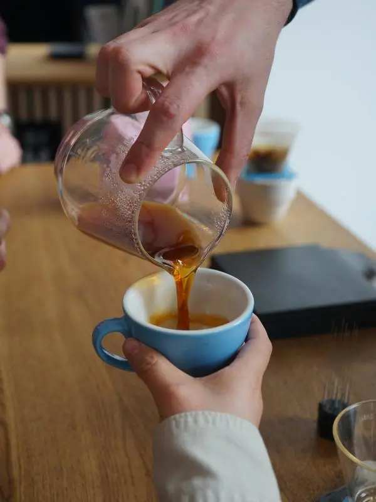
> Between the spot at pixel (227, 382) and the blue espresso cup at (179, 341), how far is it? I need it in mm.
43
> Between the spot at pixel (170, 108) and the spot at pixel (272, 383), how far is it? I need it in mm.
239
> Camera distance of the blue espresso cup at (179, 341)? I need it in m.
0.619
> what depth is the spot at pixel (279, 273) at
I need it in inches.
34.8
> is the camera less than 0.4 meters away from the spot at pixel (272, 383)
No.
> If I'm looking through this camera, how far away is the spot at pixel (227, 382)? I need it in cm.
62.5
